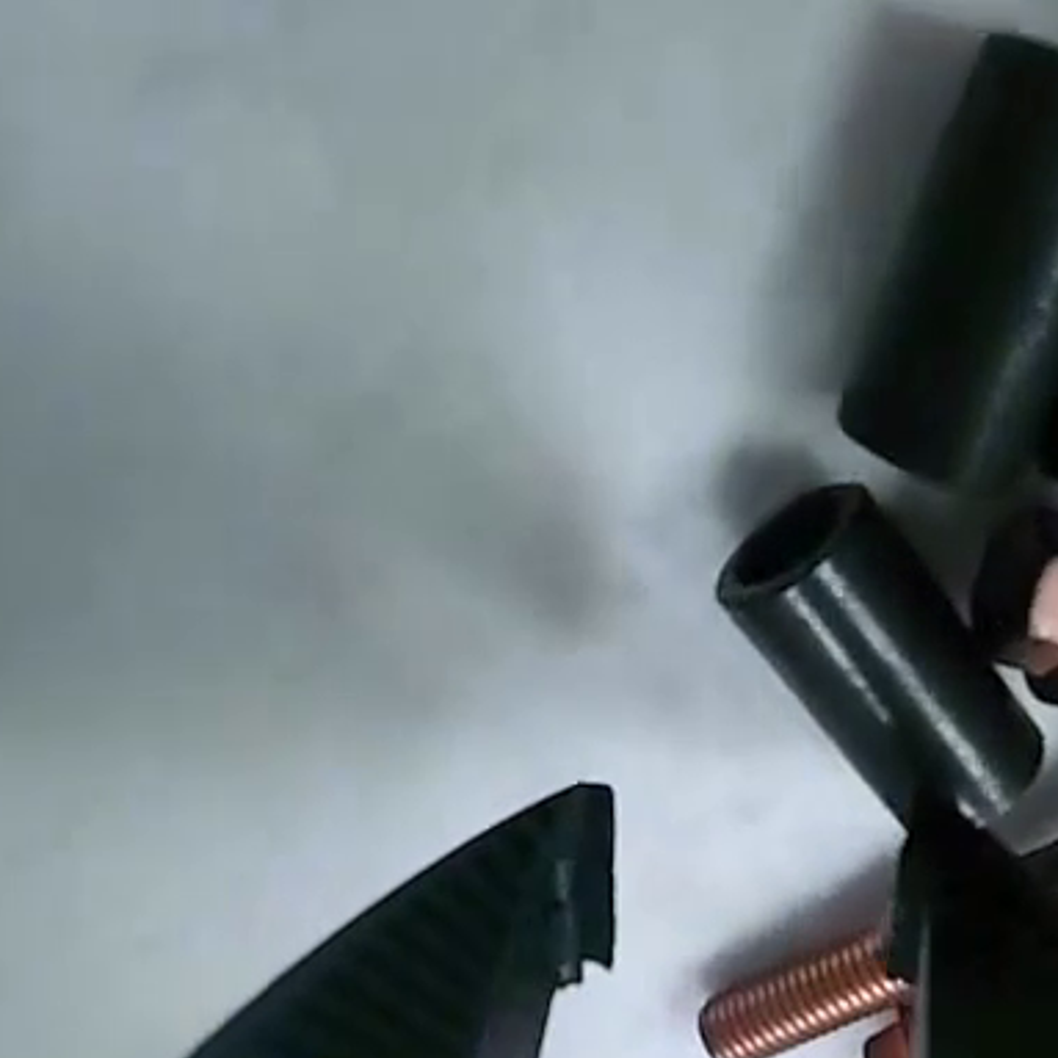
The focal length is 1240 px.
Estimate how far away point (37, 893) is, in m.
0.152
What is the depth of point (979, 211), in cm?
10.5
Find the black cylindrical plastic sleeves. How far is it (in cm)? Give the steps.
Pixel: (879, 653)
Edges: (771, 520), (1004, 811)
Size in pixels = √((1004 - 771)² + (811 - 520)²) = 373 px
True size ≈ 3.9 cm
Depth = focal length × true size / size in pixels = 1240 × 3.9 / 373 = 13.0 cm
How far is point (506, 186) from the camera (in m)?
0.113
